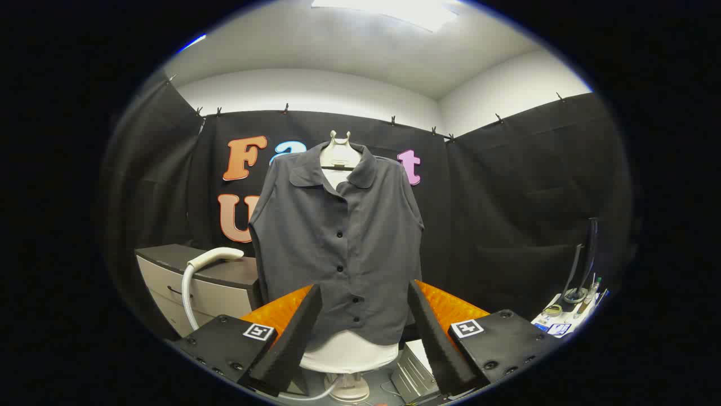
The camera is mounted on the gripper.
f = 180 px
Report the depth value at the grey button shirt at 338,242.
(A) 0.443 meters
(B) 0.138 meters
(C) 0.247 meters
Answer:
A
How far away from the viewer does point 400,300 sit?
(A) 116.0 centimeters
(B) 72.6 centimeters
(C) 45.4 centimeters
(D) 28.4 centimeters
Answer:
C
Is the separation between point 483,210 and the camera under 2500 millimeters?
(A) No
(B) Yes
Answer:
B
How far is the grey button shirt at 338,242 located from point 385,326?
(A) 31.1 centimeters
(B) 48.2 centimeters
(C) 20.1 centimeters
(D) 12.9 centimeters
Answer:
A
